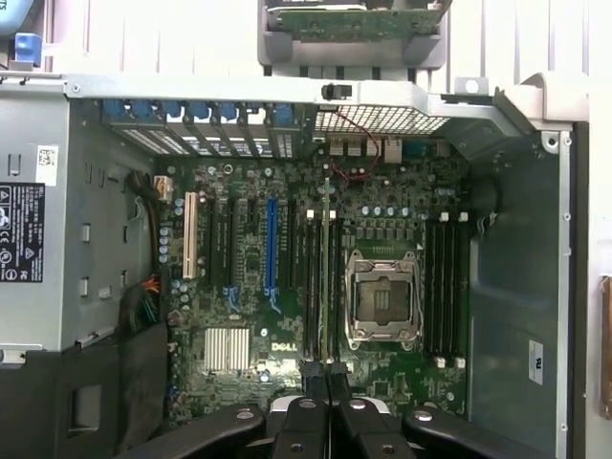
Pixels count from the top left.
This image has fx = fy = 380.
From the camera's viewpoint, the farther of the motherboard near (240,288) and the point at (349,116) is the motherboard near (240,288).
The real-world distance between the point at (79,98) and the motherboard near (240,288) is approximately 219 mm.
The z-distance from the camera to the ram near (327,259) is 382 mm.
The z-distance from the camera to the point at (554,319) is 259 mm.
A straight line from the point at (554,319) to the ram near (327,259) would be 197 mm long.
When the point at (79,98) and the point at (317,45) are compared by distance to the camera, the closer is the point at (79,98).
